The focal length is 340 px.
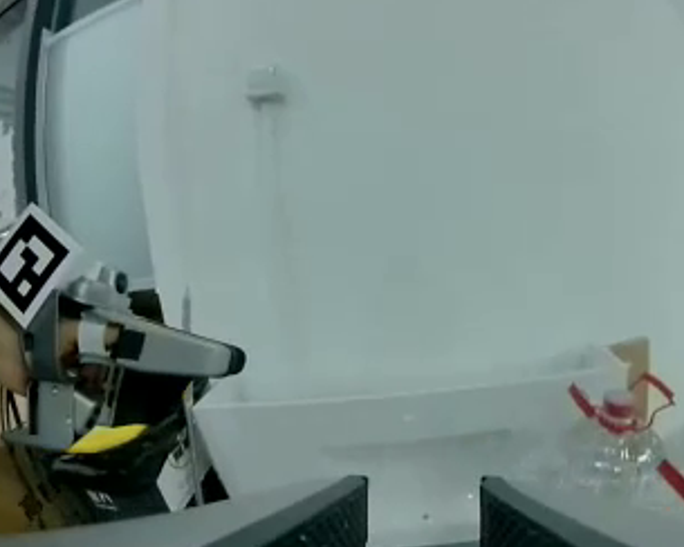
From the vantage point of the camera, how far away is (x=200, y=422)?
0.757 metres

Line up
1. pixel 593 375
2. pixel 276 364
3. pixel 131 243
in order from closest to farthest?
pixel 593 375 < pixel 276 364 < pixel 131 243

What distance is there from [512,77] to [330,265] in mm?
637

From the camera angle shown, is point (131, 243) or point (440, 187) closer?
point (440, 187)

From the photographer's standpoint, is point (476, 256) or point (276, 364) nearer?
point (476, 256)

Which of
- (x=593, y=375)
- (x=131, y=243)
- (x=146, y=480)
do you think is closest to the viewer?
(x=593, y=375)

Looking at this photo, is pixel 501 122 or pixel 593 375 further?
pixel 501 122

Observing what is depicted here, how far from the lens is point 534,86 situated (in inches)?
27.36

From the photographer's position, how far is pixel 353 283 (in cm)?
83.8

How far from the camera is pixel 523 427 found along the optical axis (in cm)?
62.7

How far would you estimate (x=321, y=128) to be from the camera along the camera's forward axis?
803mm

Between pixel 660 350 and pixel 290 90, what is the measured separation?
123.8cm

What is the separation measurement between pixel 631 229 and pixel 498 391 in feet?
1.861

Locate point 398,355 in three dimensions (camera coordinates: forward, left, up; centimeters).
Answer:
(84.1, -13.9, -20.9)

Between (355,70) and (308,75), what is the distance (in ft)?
0.368

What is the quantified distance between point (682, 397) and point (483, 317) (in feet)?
2.538

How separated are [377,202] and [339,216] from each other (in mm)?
96

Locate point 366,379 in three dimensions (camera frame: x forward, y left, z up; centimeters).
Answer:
(86.7, -5.9, -28.0)

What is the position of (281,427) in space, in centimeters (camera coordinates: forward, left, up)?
(71.6, 14.5, -33.4)

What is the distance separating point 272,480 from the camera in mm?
782

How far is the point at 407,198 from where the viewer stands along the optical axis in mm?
788

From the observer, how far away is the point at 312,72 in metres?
0.789

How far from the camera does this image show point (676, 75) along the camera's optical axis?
1.967ft
